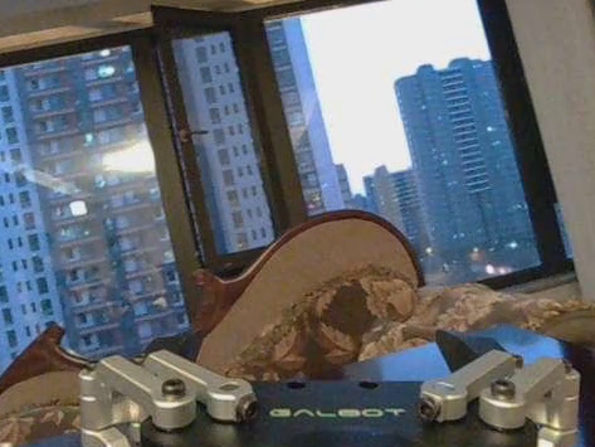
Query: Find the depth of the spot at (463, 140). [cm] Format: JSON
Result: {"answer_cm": 271.5}
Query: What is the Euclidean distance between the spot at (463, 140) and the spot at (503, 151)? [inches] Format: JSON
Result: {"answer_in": 9.6}
